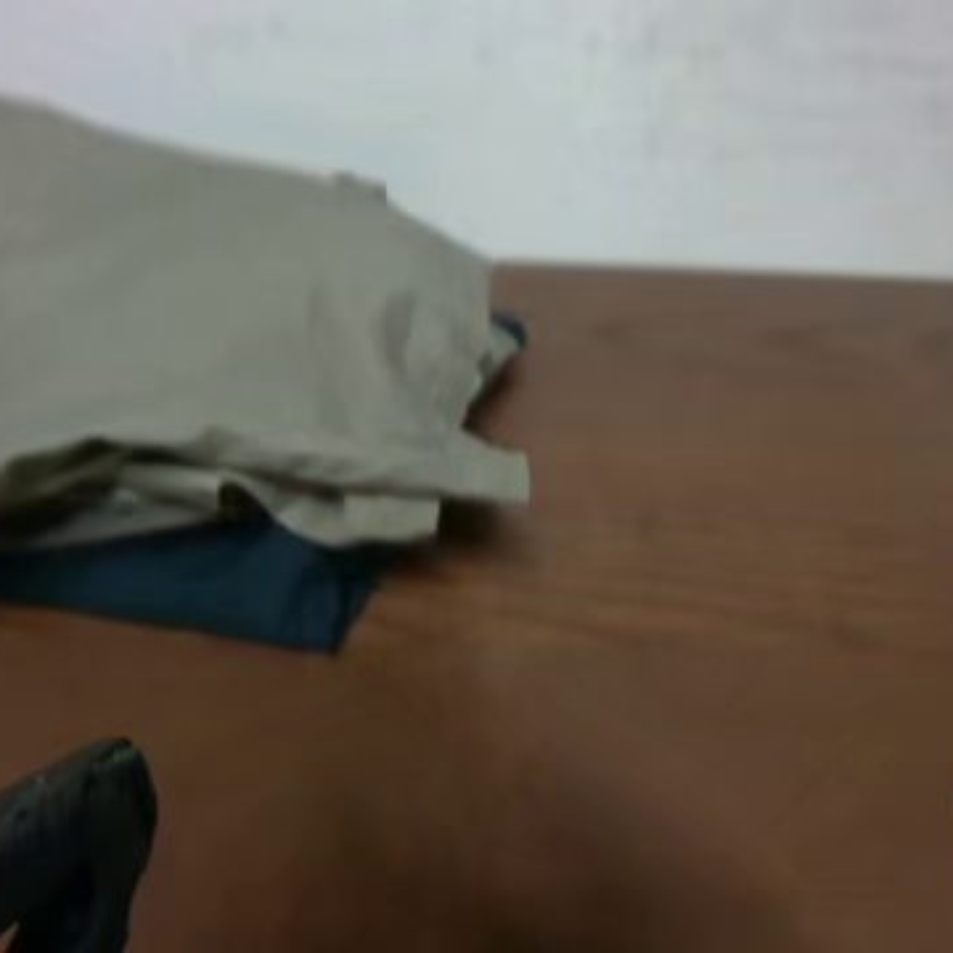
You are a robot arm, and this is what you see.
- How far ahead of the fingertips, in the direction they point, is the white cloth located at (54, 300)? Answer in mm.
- 245 mm
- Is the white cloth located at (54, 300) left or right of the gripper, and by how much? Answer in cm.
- left 19.0 cm
